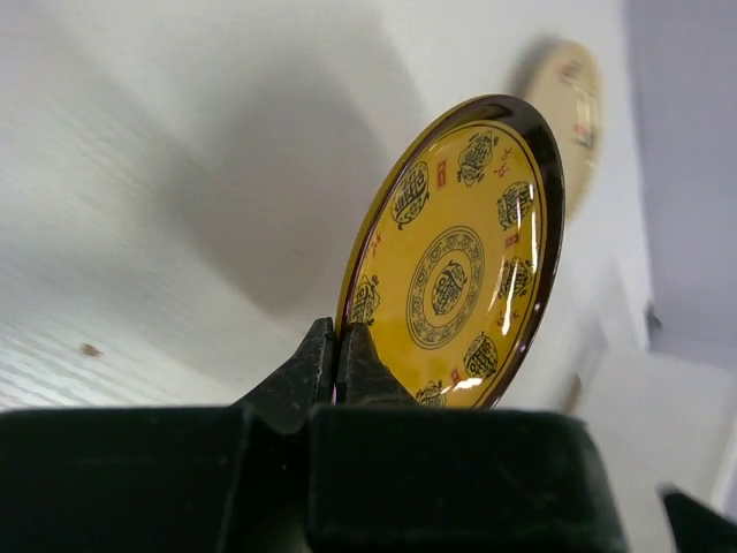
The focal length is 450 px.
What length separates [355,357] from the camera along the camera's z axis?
107 mm

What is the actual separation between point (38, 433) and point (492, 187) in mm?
179

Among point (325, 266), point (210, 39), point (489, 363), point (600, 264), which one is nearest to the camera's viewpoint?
point (210, 39)

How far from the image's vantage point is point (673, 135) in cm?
56.4

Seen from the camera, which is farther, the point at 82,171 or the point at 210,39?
the point at 210,39

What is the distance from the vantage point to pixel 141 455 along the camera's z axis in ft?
0.105

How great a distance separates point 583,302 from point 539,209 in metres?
0.411

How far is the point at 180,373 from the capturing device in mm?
203

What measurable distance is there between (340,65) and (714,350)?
0.956 m

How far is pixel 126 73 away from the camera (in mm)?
164

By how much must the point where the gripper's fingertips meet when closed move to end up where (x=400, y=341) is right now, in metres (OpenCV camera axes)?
(0.021, 0.007, 0.025)

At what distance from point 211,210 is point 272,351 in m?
0.081

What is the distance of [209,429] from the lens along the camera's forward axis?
0.034 metres

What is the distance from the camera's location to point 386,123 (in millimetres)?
261

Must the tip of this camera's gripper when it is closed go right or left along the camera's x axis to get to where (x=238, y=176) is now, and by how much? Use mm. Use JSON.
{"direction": "left", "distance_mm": 49}

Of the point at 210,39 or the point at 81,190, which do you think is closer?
the point at 81,190

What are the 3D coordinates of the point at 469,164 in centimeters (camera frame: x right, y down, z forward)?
(4.2, -4.5, 17.3)

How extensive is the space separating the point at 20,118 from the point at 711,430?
0.601 metres

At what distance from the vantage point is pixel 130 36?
0.533 feet

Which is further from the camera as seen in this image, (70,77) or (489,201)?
(489,201)

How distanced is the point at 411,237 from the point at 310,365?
7.8 cm

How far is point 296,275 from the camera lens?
238 millimetres

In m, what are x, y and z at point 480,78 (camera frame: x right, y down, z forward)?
(0.085, -0.142, 0.315)

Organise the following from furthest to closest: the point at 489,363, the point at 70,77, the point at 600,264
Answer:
1. the point at 600,264
2. the point at 489,363
3. the point at 70,77

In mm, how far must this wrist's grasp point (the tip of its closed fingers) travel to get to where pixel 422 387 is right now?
57

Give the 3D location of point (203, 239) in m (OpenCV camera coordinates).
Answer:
(-0.068, -0.018, 0.197)

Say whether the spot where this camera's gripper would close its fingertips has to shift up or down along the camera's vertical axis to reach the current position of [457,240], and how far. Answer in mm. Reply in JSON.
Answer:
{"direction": "up", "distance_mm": 33}
